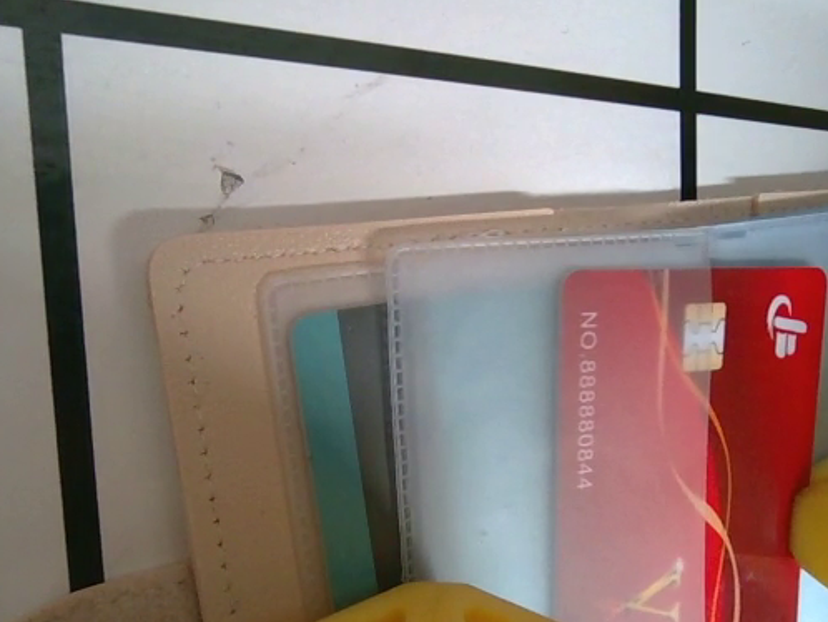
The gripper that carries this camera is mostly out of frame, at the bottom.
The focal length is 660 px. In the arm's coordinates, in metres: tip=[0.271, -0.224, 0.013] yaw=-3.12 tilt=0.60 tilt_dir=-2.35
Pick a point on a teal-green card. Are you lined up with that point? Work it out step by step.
Teal-green card: at (333, 454)
Going straight down, the gripper lands at: (418, 601)
Error right in the picture ≈ -0.014 m
Error up in the picture ≈ 0.024 m
Picture right, in the arm's axes = (cos(yaw), sin(yaw)) = (cos(-3.12), sin(-3.12)) = (-1.000, -0.022)
Picture up, in the arm's axes = (-sin(yaw), cos(yaw)) = (0.022, -1.000)
Move = error right * picture right + error up * picture up = -0.014 * (-1.000, -0.022) + 0.024 * (0.022, -1.000) = (0.015, -0.024) m
New position = tip + move = (0.271, -0.224) + (0.015, -0.024) = (0.286, -0.248) m
Length of the move = sqrt(0.015^2 + (-0.024)^2) = 0.028 m
Lined up (within 0.02 m)? 0.028 >= 0.02, so no
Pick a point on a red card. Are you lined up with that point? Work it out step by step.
Red card: at (760, 454)
Going straight down, the gripper lands at: (418, 601)
Error right in the picture ≈ 0.059 m
Error up in the picture ≈ 0.019 m
Picture right, in the arm's axes = (cos(yaw), sin(yaw)) = (cos(-3.12), sin(-3.12)) = (-1.000, -0.022)
Picture up, in the arm's axes = (-sin(yaw), cos(yaw)) = (0.022, -1.000)
Move = error right * picture right + error up * picture up = 0.059 * (-1.000, -0.022) + 0.019 * (0.022, -1.000) = (-0.059, -0.020) m
New position = tip + move = (0.271, -0.224) + (-0.059, -0.020) = (0.212, -0.244) m
Length of the move = sqrt((-0.059)^2 + (-0.020)^2) = 0.062 m
Lined up (within 0.02 m)? 0.062 >= 0.02, so no
